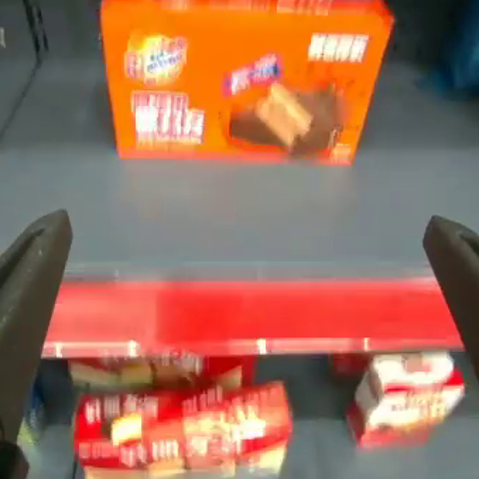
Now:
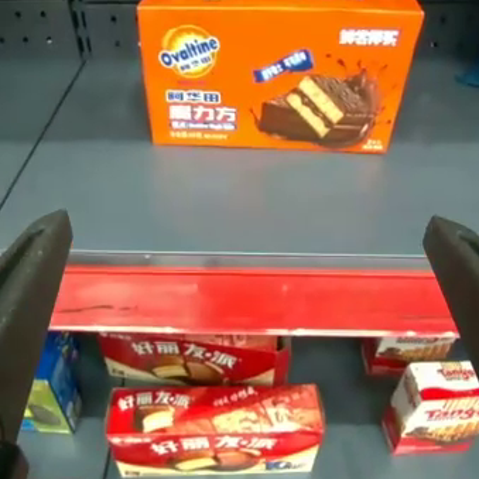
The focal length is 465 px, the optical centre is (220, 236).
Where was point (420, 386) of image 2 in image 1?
[383, 380]
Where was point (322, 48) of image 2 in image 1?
[291, 53]
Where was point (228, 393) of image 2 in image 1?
[197, 393]
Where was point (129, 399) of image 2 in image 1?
[96, 404]
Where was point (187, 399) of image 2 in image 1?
[155, 401]
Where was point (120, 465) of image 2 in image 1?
[88, 470]
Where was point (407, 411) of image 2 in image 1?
[371, 405]
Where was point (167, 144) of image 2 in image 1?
[133, 152]
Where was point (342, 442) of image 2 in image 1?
[309, 437]
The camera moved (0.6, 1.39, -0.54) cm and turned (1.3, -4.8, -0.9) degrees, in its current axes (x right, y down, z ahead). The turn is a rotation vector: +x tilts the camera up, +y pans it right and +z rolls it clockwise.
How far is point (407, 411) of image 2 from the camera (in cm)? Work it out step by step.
In image 1: (371, 405)
Lens distortion: small
Without the rotation = (371, 405) rotated by (-1.3, 4.8, 0.9) degrees = (414, 425)
Disparity in y = 425 − 411 = 14 px
Pixels from centre = 425 − 236 = 189 px
Depth = (focal length × move down − pixels from centre × move ahead) / disparity = (465 × 1.39 − 189 × (-0.54)) / 14 = (646.35 − (-102.06)) / 14 = 748.41 / 14 = 53.5 cm
